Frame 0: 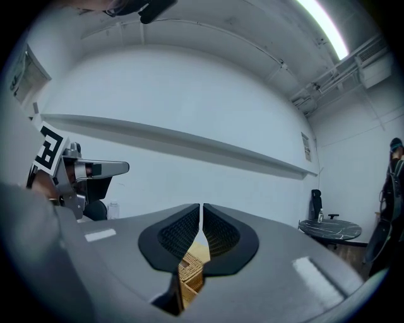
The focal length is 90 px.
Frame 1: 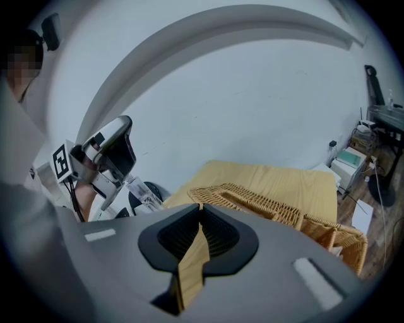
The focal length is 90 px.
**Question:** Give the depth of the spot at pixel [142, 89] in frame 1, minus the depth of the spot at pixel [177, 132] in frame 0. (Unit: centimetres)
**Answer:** -26 centimeters

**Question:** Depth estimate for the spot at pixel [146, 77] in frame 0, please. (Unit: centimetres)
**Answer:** approximately 73 centimeters

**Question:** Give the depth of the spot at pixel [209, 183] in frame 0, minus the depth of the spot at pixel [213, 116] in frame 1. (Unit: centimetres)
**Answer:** 34 centimeters

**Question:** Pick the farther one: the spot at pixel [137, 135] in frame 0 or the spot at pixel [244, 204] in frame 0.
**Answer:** the spot at pixel [244, 204] in frame 0

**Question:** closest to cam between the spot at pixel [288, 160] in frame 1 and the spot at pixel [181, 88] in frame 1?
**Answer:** the spot at pixel [181, 88] in frame 1

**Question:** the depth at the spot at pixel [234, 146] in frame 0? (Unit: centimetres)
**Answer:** approximately 82 centimeters

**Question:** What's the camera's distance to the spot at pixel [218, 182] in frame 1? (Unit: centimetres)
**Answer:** approximately 42 centimeters

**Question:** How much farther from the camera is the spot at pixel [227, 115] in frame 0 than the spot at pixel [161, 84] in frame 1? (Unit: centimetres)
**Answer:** 42 centimeters

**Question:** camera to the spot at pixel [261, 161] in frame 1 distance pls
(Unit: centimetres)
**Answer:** approximately 60 centimeters

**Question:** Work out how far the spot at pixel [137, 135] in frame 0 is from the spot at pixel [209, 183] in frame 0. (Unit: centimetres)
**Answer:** approximately 79 centimeters

